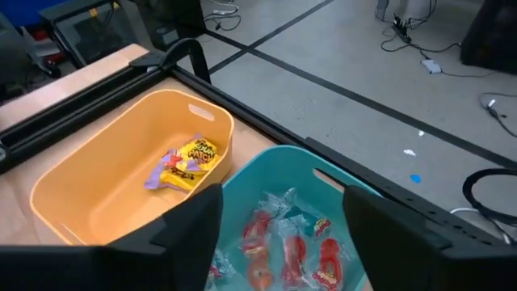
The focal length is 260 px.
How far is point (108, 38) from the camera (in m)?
2.17
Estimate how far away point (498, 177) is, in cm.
120.9
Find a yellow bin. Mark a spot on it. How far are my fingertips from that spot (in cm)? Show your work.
Where the fingertips would meet: pixel (284, 191), depth ≈ 10.9 cm
Yellow bin: pixel (121, 162), depth ≈ 34.3 cm
Forward = object depth − fingertip depth = 34.3 − 10.9 = 23.4 cm
Right of the fingertips ≈ -19.2 cm
Down from the fingertips ≈ 0.1 cm
Straight-line distance = √(forward² + right² + down²) = √(23.4² + (-19.2)² + 0.1²) = 30.3 cm
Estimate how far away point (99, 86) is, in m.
0.48
